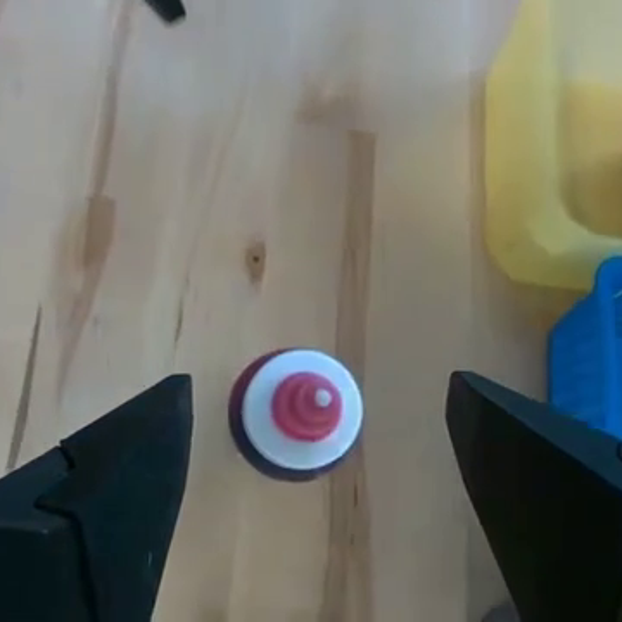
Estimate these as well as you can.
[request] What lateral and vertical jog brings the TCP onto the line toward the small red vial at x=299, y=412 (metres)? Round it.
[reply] left by 0.01 m, down by 0.01 m
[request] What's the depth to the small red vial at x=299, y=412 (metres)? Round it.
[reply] about 0.12 m
